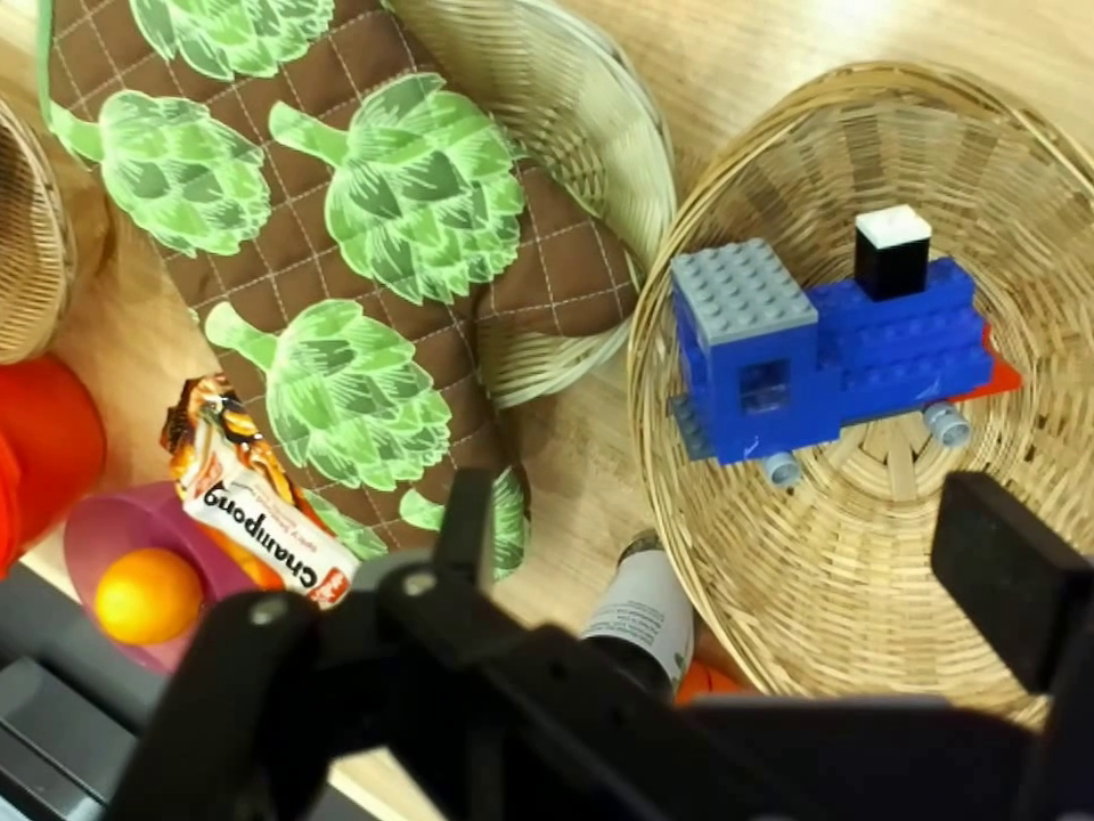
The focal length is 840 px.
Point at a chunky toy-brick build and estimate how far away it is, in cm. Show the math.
Position in the image: (823, 357)
Endpoints: (685, 380), (980, 315)
Span in pixels = sqrt((980 - 685)**2 + (380 - 315)**2) = 302 px
Actual span ~ 9.5 cm
Depth = focal length * actual span / span in pixels = 840 * 9.5 / 302 = 26.4 cm
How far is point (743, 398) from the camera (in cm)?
26.3
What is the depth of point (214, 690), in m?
0.092
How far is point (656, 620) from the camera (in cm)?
33.4
